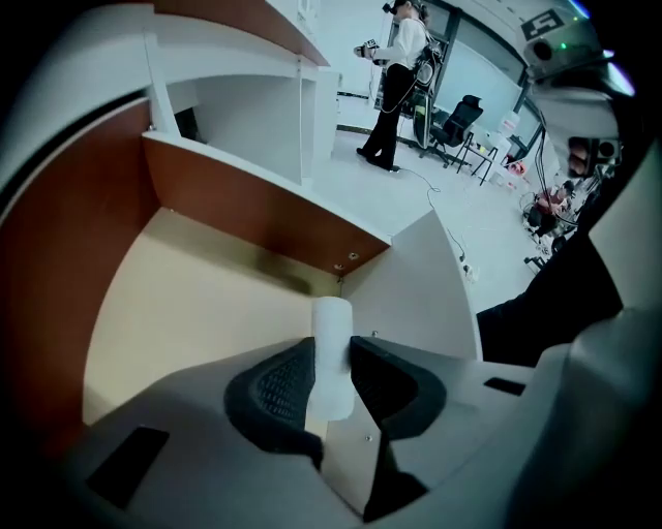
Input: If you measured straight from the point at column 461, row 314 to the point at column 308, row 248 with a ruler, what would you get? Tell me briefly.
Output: Best guess: 174 mm.
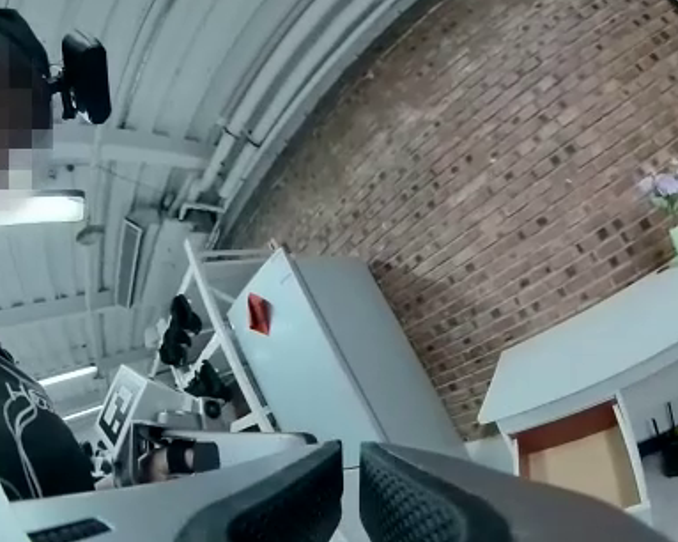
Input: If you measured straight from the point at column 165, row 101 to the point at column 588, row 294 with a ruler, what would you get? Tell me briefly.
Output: Best guess: 2627 mm.
